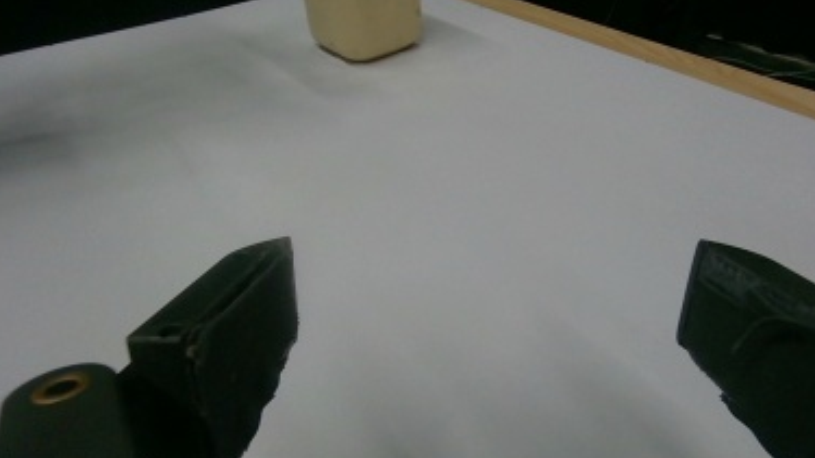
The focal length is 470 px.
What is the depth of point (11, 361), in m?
0.201
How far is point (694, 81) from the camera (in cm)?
37.5
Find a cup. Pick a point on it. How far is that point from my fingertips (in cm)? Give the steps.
Where the fingertips would meet: pixel (477, 270), depth ≈ 11.2 cm
Cup: pixel (364, 16), depth ≈ 37.4 cm
Ahead = object depth - fingertip depth = 37.4 - 11.2 = 26.2 cm
Right of the fingertips ≈ -7.0 cm
Down from the fingertips ≈ -18.7 cm
Total distance = √(ahead² + right² + down²) = √(26.2² + (-7.0)² + (-18.7)²) = 32.9 cm
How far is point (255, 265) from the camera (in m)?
0.079
